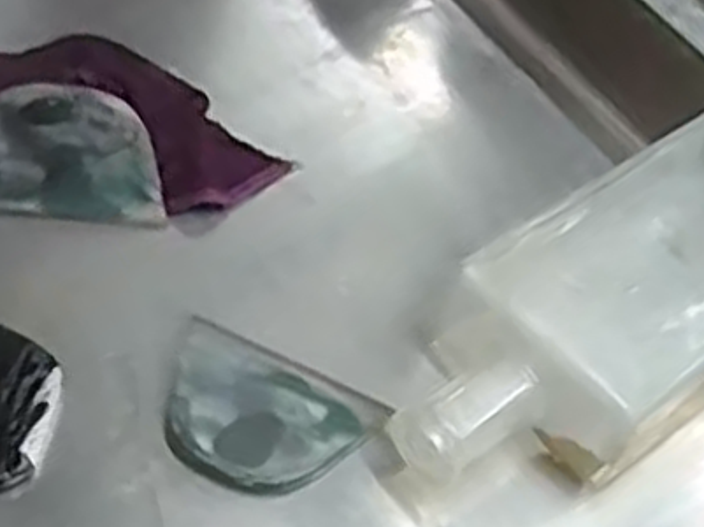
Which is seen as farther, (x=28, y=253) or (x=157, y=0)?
(x=157, y=0)

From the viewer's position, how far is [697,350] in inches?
17.74

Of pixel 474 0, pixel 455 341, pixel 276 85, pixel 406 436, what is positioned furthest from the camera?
pixel 474 0

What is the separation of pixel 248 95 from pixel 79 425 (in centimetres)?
19.0

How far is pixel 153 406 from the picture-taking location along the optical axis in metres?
0.452

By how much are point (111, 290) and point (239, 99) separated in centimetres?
12.2

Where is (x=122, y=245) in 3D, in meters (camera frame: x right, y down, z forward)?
(-0.094, -0.008, 0.499)

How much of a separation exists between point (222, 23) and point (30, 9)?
0.318 ft

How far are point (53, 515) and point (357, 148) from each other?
0.754ft

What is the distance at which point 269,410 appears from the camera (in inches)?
17.56

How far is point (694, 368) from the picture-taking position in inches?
17.65

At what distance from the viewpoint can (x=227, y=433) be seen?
43.8 cm

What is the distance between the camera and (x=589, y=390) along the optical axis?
432mm

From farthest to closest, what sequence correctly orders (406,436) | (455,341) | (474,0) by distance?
1. (474,0)
2. (455,341)
3. (406,436)

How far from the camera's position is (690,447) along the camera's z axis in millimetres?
483

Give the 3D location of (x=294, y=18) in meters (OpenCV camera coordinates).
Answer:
(-0.029, -0.123, 0.620)

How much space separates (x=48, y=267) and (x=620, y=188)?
0.233 metres

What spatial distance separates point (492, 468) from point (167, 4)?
0.291 m

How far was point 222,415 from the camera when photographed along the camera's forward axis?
1.452 feet

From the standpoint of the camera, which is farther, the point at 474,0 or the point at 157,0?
the point at 474,0

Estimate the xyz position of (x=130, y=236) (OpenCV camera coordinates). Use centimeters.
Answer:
(-9.1, -1.1, 50.3)

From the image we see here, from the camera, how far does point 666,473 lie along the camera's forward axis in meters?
0.472
